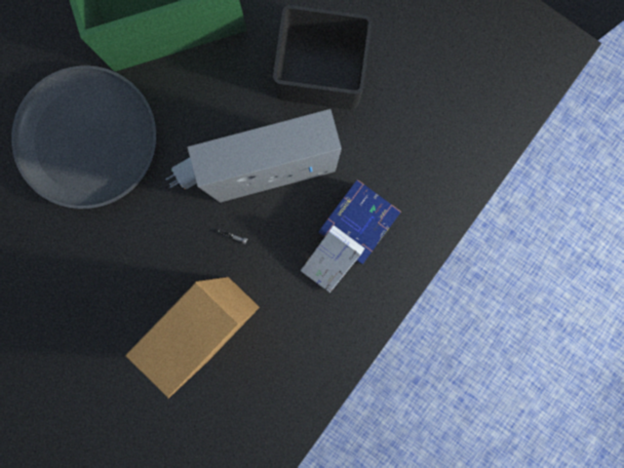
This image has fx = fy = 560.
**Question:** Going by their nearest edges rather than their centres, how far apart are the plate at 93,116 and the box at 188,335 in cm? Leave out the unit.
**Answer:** 18.5

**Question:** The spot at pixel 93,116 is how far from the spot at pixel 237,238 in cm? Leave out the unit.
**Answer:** 28.0

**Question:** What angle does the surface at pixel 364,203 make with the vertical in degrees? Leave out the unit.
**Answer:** 90

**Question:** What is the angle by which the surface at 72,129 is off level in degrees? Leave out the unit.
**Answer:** 0

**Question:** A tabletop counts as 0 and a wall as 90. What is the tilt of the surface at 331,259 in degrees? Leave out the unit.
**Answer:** 41

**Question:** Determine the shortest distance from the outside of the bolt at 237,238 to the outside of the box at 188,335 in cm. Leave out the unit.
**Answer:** 5.3

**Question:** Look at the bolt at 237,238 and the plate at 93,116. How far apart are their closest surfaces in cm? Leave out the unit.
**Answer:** 13.2

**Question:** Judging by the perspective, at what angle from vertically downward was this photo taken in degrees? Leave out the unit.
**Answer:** 3

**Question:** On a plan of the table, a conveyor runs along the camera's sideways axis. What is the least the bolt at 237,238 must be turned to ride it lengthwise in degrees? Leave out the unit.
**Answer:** 20

